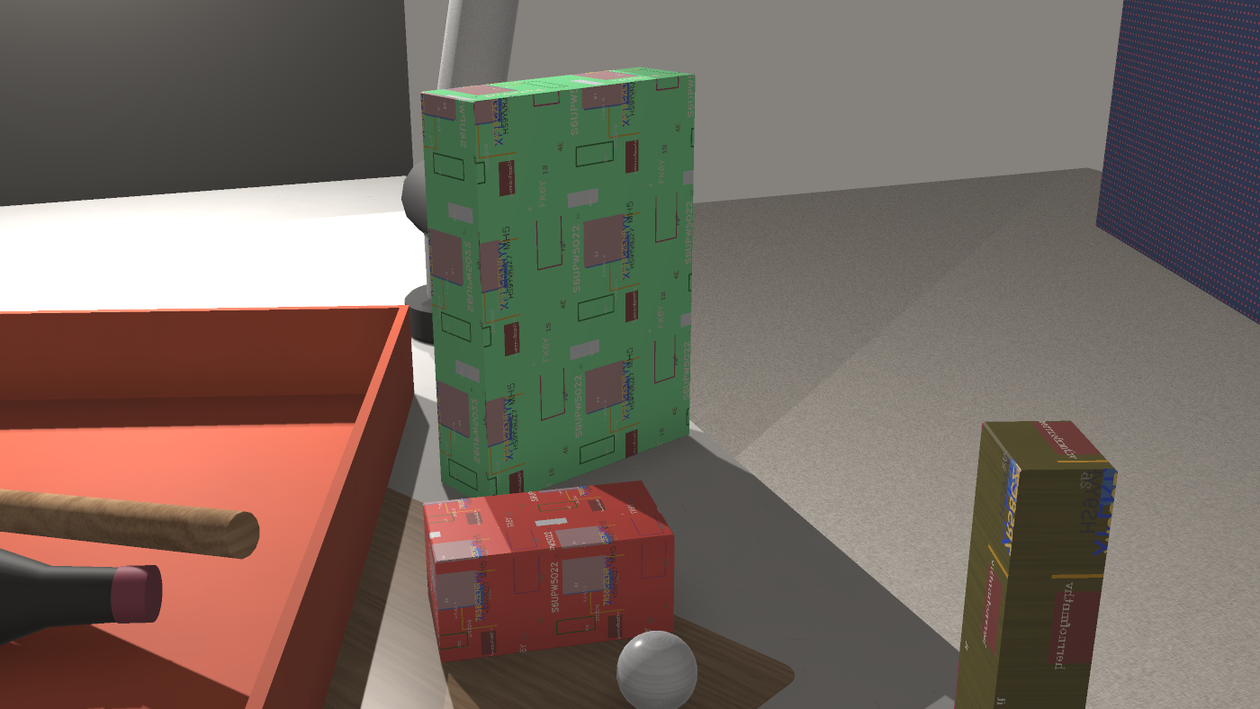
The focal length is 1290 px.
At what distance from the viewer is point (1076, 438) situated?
1.511 ft

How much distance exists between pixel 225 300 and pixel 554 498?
2.244 ft

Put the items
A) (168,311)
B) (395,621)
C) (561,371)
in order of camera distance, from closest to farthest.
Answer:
(395,621)
(561,371)
(168,311)

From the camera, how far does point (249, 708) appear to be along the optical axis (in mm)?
515

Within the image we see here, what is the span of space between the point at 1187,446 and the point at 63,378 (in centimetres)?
286.5

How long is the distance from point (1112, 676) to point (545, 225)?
71.69 inches

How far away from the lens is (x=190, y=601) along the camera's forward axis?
2.407ft

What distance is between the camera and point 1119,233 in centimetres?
515.5

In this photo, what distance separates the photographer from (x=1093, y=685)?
2242 mm

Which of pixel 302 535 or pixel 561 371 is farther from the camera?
pixel 561 371

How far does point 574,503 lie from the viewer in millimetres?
722

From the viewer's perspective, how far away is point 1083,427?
10.923 feet

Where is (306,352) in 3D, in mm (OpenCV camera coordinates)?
(-257, -2, 1026)

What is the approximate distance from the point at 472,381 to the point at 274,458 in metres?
0.185

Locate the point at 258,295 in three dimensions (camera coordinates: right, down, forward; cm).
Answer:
(-37.5, -6.0, 130.7)

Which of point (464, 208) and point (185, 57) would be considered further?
point (185, 57)

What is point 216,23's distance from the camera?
1710 mm

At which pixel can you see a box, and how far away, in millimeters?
(559, 273), 840 millimeters
